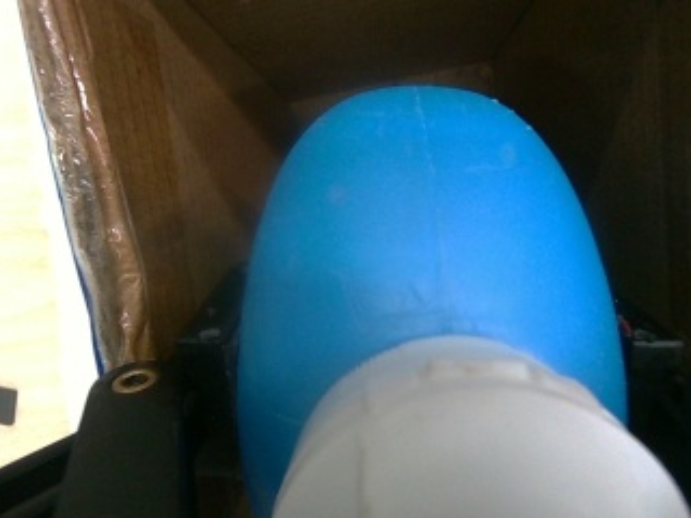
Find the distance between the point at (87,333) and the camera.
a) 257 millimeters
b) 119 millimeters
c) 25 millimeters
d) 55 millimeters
a)
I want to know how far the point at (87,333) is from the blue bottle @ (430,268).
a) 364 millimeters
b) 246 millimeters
b)
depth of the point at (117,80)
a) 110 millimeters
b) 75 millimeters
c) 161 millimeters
b)
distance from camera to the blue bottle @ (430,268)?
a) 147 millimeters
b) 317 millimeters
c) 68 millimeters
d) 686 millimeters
c)
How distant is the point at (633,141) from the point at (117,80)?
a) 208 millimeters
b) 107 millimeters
b)
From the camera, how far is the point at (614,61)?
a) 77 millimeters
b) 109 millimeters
b)
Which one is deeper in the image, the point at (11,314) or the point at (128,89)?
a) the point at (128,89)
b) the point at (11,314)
b)
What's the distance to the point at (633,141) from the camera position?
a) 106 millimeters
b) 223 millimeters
a)
